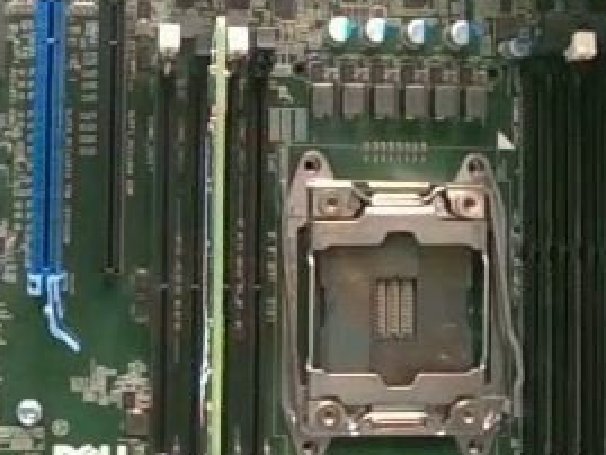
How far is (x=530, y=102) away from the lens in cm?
31.3

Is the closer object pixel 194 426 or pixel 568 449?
pixel 194 426

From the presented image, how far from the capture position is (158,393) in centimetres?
29.2

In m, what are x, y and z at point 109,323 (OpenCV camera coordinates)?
(-0.064, 0.032, 0.290)

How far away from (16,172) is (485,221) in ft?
0.52

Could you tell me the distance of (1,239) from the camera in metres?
0.28

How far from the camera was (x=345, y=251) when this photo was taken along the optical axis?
301mm

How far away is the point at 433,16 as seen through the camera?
0.31m

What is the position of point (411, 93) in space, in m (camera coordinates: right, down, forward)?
(0.035, -0.045, 0.302)

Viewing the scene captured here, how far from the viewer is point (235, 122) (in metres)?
0.29

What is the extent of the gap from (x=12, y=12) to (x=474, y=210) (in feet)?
0.55

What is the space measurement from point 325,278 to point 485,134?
0.242 feet

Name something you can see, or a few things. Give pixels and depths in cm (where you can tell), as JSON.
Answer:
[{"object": "ram", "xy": [221, 237]}, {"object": "socket", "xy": [399, 305], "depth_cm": 30.7}]

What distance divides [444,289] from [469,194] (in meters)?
0.03

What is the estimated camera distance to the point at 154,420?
29.3cm

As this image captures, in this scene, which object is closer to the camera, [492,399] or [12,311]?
[12,311]

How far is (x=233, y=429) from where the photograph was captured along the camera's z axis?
0.30m
